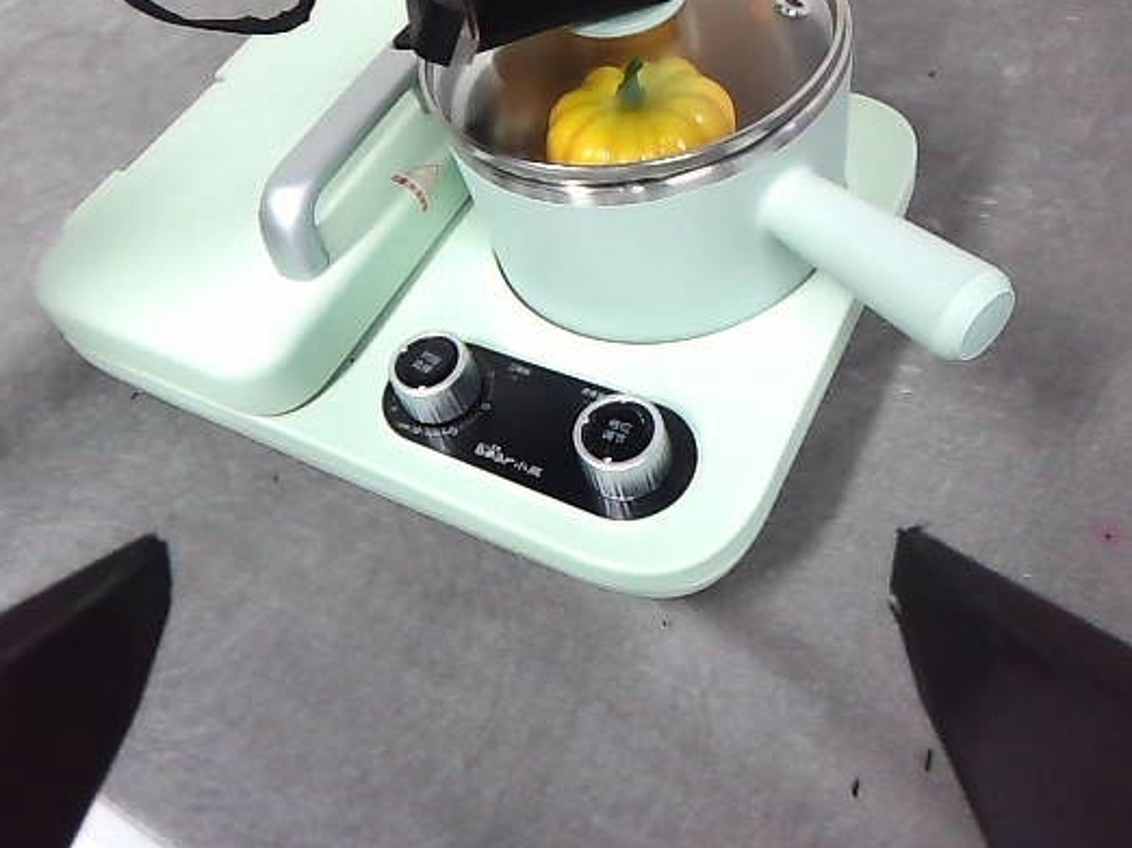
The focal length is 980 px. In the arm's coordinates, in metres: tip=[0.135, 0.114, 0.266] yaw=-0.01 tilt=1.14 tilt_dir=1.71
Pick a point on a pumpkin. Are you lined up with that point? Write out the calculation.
Pumpkin: pixel (642, 113)
Spot straight below the gripper: below the image
Error right in the image: about 0.007 m
Error up in the image: about 0.273 m
Image right, in the arm's axes = (cos(yaw), sin(yaw)) = (cos(-0.01), sin(-0.01)) = (1.000, -0.010)
Image up, in the arm's axes = (-sin(yaw), cos(yaw)) = (0.010, 1.000)
Move = error right * image right + error up * image up = 0.007 * (1.000, -0.010) + 0.273 * (0.010, 1.000) = (0.010, 0.273) m
New position = tip + move = (0.135, 0.114) + (0.010, 0.273) = (0.145, 0.387) m
Distance to move = sqrt(0.010^2 + 0.273^2) = 0.273 m
Lined up (within 0.02 m)? 0.273 >= 0.02, so no
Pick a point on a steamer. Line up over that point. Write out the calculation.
Steamer: pixel (642, 259)
Spot straight below the gripper: below the image
Error right in the image: about 0.000 m
Error up in the image: about 0.194 m
Image right, in the arm's axes = (cos(yaw), sin(yaw)) = (cos(-0.01), sin(-0.01)) = (1.000, -0.010)
Image up, in the arm's axes = (-sin(yaw), cos(yaw)) = (0.010, 1.000)
Move = error right * image right + error up * image up = 0.000 * (1.000, -0.010) + 0.194 * (0.010, 1.000) = (0.002, 0.194) m
New position = tip + move = (0.135, 0.114) + (0.002, 0.194) = (0.137, 0.308) m
Distance to move = sqrt(0.002^2 + 0.194^2) = 0.194 m
Lined up already (within 0.02 m)? 0.194 >= 0.02, so no
